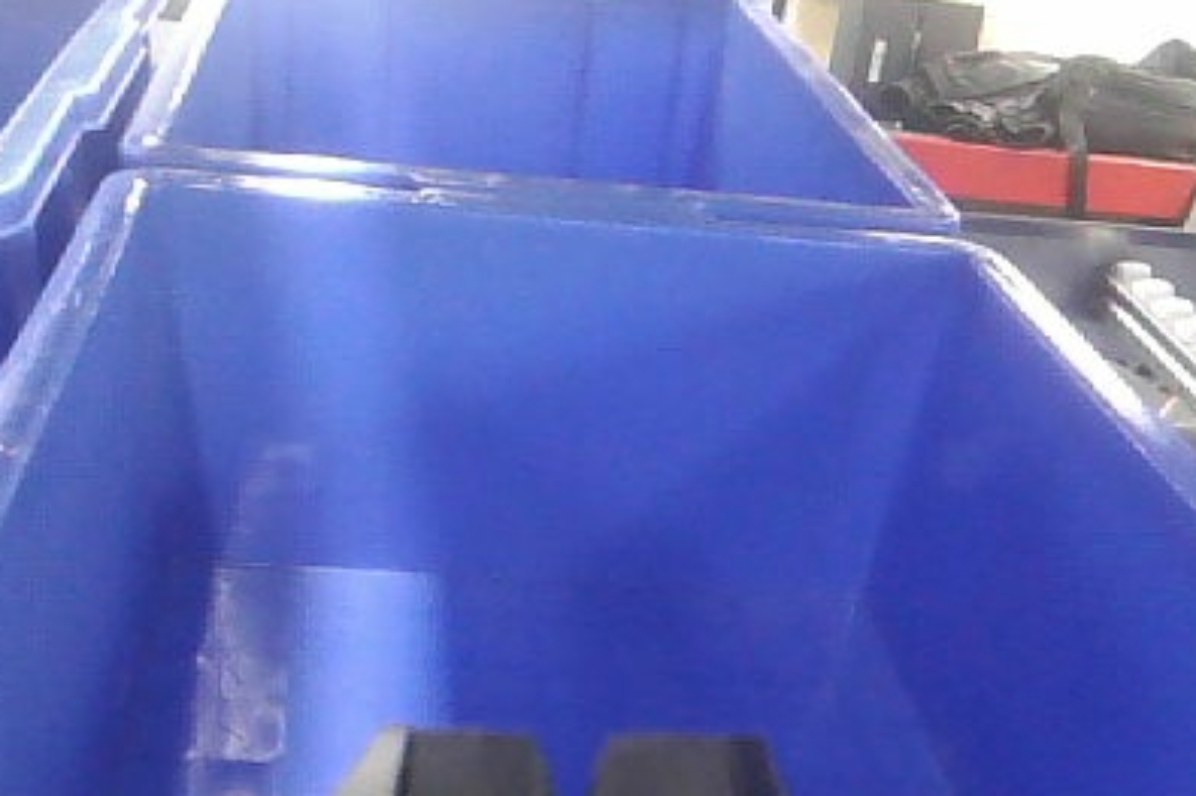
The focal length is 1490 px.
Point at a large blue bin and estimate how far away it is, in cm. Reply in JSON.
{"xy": [658, 98], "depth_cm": 102.6}
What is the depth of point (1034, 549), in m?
0.516
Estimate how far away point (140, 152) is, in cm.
58.1
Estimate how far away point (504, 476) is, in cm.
62.8
